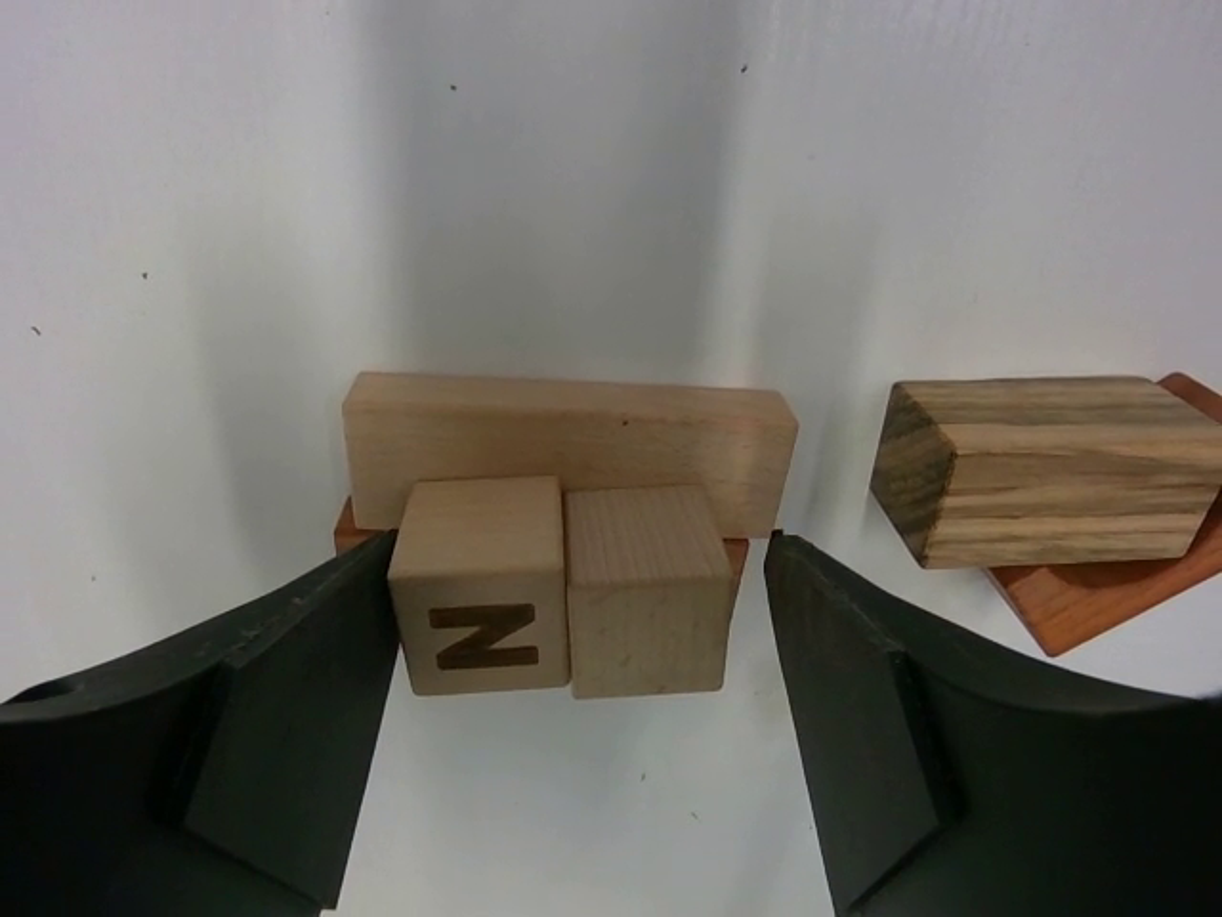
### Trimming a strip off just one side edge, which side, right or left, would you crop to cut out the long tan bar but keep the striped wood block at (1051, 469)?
Left.

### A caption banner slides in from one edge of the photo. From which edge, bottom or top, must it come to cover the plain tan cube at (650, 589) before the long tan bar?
Bottom.

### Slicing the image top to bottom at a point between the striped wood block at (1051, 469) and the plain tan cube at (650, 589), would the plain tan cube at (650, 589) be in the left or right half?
Left.

